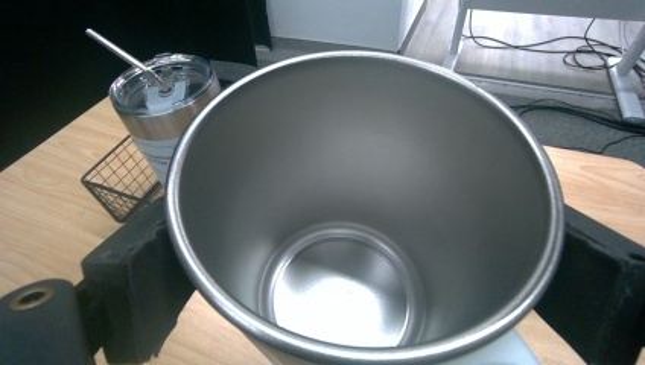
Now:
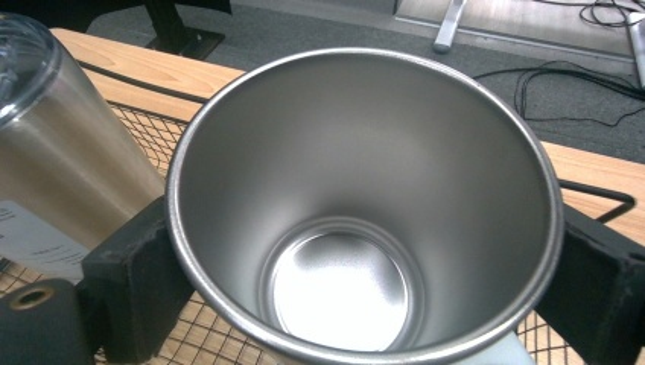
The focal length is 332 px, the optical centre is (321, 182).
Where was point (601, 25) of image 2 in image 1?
[583, 68]
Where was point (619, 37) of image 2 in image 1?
[600, 78]
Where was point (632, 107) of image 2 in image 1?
[615, 136]
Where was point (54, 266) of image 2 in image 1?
hidden
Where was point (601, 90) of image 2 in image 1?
[587, 123]
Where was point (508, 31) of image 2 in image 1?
[500, 75]
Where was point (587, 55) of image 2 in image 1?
[572, 93]
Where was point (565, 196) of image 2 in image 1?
hidden
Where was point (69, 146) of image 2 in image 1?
hidden
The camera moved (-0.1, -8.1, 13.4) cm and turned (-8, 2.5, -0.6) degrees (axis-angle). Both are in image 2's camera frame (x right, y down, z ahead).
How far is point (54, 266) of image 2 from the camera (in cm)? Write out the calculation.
In image 1: hidden, so can't triangulate
Depth: about 17.1 cm
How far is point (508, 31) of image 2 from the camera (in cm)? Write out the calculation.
In image 1: (500, 75)
Lens distortion: small
Without the rotation = (500, 75) rotated by (8, -2.5, 0.6) degrees = (492, 26)
Parallax in x = 492 - 508 = -16 px
Pixels from centre = 492 - 321 = 171 px
Depth = (focal length * move right - pixels from centre * move ahead) / parallax = (332 * (-0.1) - 171 * 13.4) / (-16) = (-33.2 - 2291.4) / (-16) = -2324.6 / (-16) = 145.3 cm
